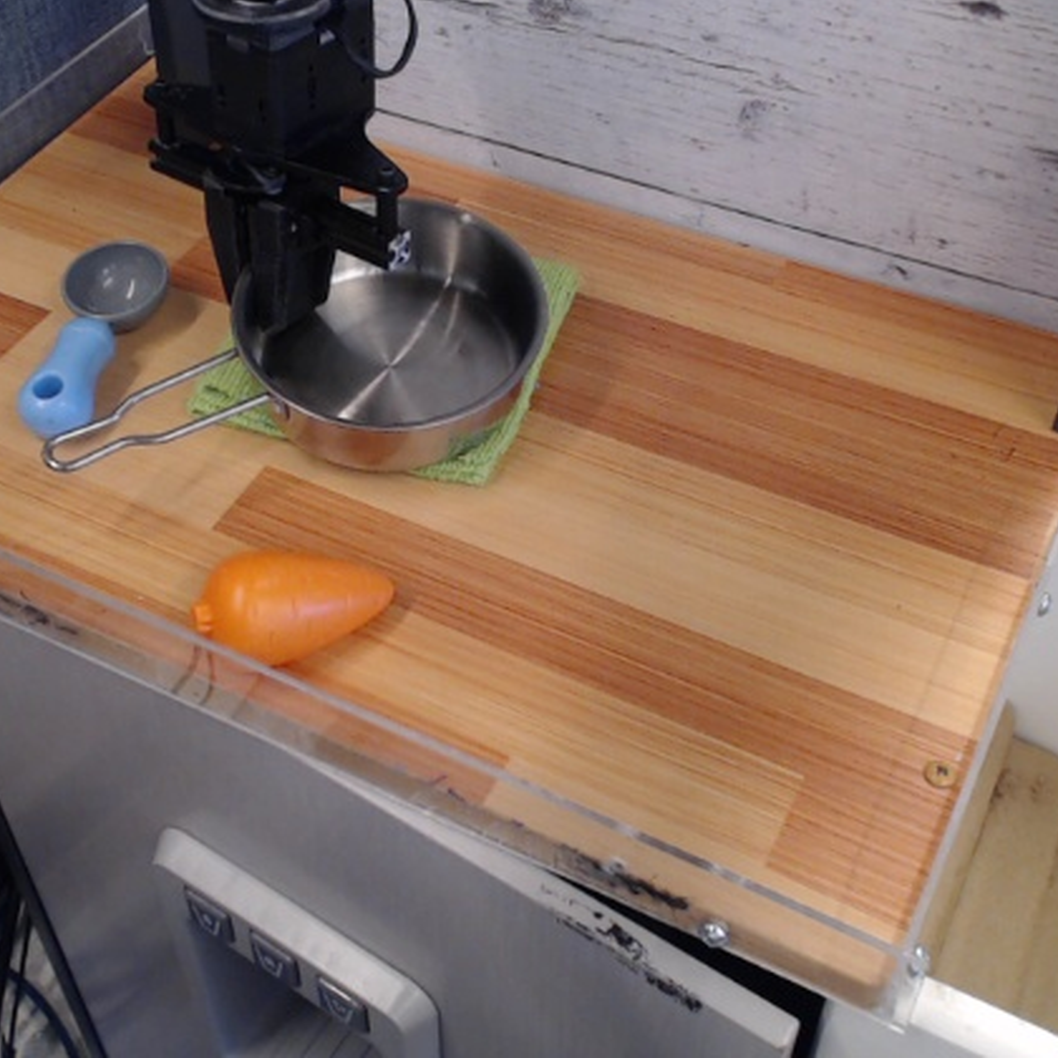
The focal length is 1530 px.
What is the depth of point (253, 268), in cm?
50.1
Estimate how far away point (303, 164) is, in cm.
45.3
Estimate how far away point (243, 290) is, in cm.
50.1
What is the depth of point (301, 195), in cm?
46.5
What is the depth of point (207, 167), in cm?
47.8
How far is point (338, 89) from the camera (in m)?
0.466
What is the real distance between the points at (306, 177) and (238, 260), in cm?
4.2
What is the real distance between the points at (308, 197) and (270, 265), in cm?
2.7
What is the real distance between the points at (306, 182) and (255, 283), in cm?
5.2
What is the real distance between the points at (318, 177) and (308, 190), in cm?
0.6
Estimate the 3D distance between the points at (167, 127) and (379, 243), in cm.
9.1
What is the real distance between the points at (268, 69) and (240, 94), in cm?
1.6
